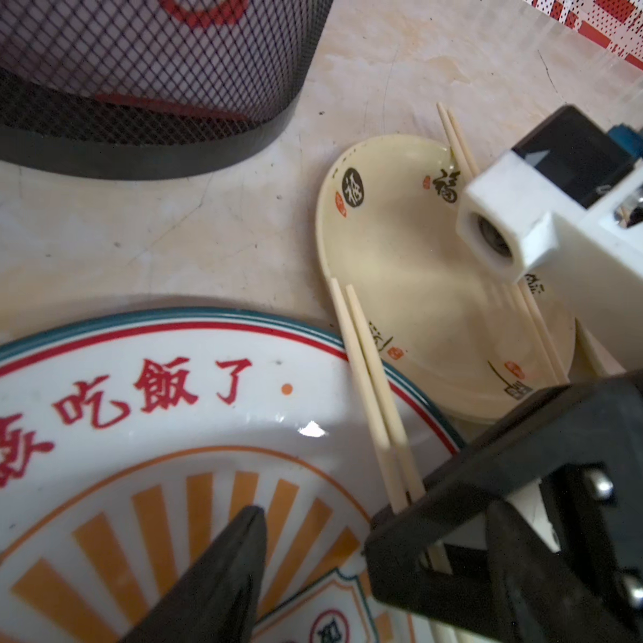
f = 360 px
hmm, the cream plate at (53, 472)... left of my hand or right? left
